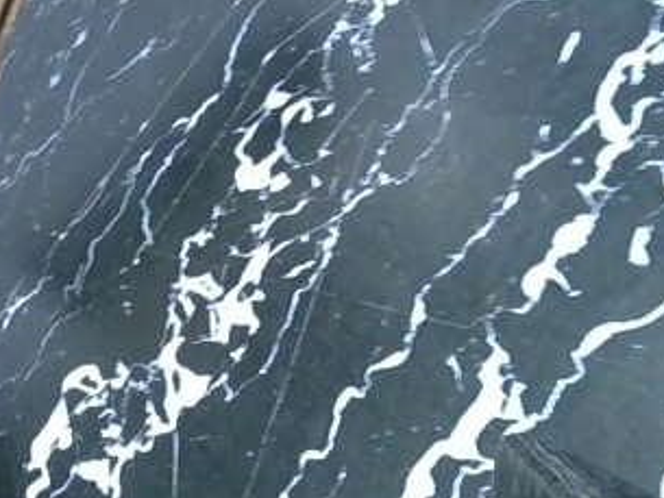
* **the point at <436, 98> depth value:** 29.4 centimetres
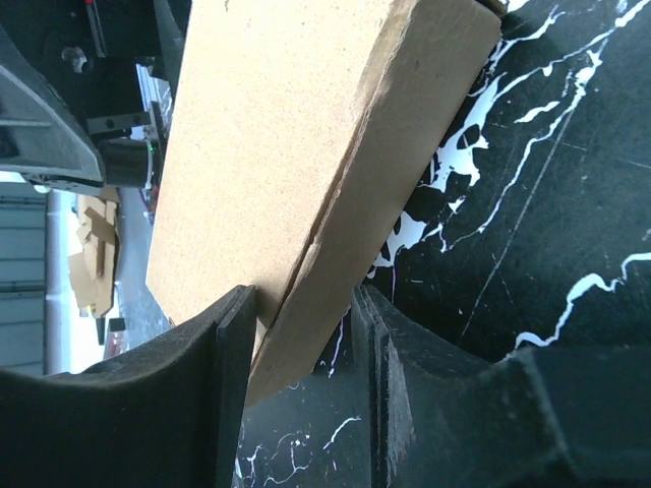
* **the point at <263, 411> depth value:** 26.4 centimetres
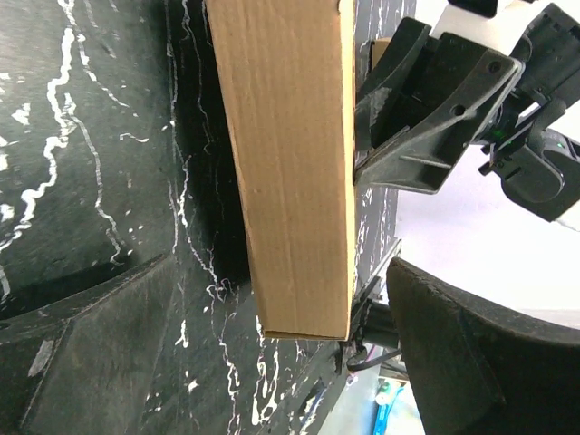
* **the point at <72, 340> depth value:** 7.7 centimetres
